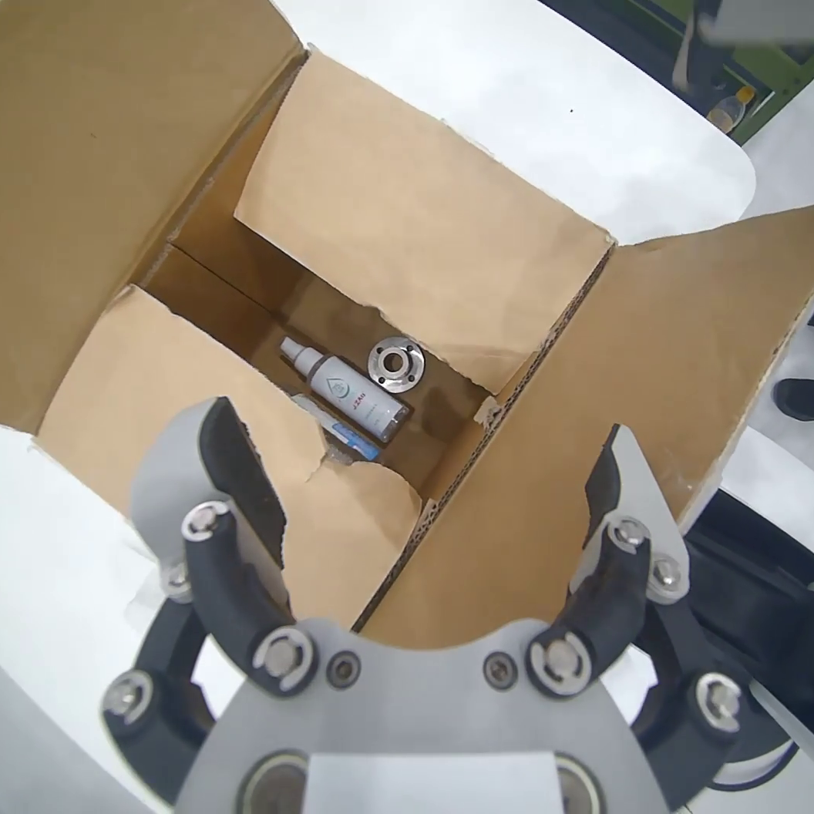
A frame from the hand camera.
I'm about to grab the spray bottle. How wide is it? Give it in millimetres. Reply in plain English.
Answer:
To grasp the spray bottle, the gripper must open about 37 mm.
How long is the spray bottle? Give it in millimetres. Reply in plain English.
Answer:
End to end, the spray bottle spans about 134 mm.
